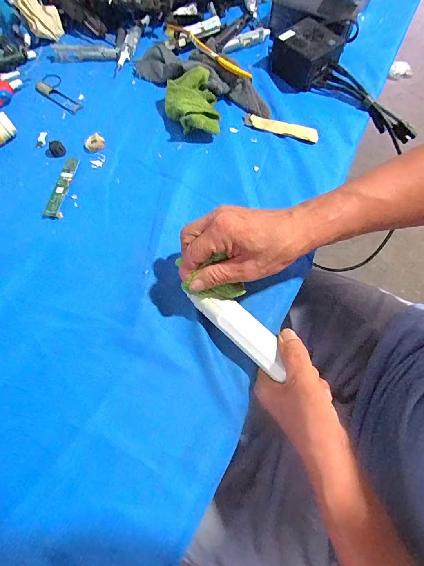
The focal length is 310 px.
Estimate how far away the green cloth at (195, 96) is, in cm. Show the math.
Opposite edges: (192, 67), (192, 131)
Actual span across the line of sight ≈ 9.0 cm
Apparent span = 131 − 67 = 64 px
Depth = focal length × actual span / apparent span = 310 × 9.0 / 64 = 43.6 cm
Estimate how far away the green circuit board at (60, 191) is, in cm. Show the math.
Opposite edges: (74, 158), (48, 218)
Actual span across the line of sight ≈ 8.6 cm
Apparent span = √((74 − 48)² + (218 − 158)²) = 65 px
Depth = focal length × actual span / apparent span = 310 × 8.6 / 65 = 41.0 cm
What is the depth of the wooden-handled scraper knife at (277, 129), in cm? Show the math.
Opposite edges: (244, 118), (318, 137)
Actual span across the line of sight ≈ 11.0 cm
Apparent span = √((318 − 244)² + (137 − 118)²) = 76 px
Depth = focal length × actual span / apparent span = 310 × 11.0 / 76 = 44.9 cm
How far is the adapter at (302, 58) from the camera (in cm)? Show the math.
Opposite edges: (326, 26), (284, 82)
Actual span across the line of sight ≈ 10.6 cm
Apparent span = √((326 − 284)² + (82 − 26)²) = 70 px
Depth = focal length × actual span / apparent span = 310 × 10.6 / 70 = 46.9 cm
